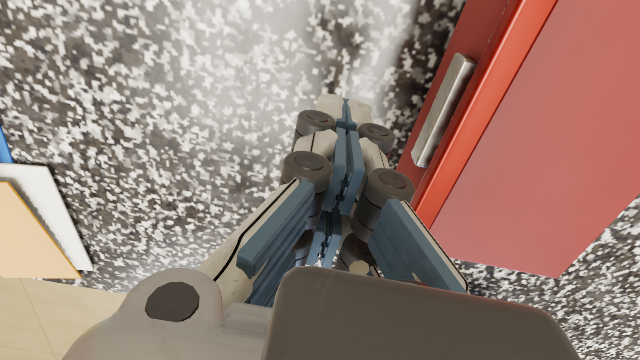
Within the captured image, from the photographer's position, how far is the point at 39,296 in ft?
6.151

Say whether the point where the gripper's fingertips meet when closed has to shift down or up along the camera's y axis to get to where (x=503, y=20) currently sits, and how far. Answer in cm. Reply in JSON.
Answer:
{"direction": "up", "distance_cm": 5.2}

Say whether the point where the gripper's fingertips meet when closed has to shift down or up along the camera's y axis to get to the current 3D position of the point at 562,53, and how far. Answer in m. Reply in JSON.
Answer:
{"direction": "up", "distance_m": 0.046}

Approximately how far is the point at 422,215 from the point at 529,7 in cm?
10.1

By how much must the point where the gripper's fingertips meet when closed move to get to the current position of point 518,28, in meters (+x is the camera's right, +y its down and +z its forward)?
(0.069, -0.047, -0.027)

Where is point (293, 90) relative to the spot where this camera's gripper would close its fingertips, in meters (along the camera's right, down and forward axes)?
(-0.025, -0.055, 0.083)

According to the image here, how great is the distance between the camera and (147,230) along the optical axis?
31.6 centimetres

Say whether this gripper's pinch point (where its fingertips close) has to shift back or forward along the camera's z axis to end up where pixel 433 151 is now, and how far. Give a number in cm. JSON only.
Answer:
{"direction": "forward", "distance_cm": 2.5}

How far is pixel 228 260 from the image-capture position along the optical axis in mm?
66

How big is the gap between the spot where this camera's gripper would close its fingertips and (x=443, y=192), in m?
0.061

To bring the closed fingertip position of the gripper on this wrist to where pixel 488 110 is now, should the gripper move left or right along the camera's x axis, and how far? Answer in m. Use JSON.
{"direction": "right", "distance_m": 0.067}

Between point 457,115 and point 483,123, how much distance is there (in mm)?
11

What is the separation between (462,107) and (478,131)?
13mm

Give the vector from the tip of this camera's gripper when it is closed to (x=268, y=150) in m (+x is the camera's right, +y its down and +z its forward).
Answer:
(-0.047, -0.014, 0.111)

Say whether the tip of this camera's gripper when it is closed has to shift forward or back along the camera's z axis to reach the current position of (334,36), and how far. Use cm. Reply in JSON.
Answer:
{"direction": "forward", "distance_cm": 6.2}

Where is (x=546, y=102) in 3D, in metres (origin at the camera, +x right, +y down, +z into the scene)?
(0.108, -0.037, 0.154)

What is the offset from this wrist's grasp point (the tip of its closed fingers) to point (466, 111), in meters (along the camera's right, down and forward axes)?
(0.058, -0.020, -0.008)

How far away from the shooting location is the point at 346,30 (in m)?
0.209

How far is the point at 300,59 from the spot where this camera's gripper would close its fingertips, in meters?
0.103

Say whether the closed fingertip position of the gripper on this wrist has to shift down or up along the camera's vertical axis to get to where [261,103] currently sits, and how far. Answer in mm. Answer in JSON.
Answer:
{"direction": "up", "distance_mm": 47}
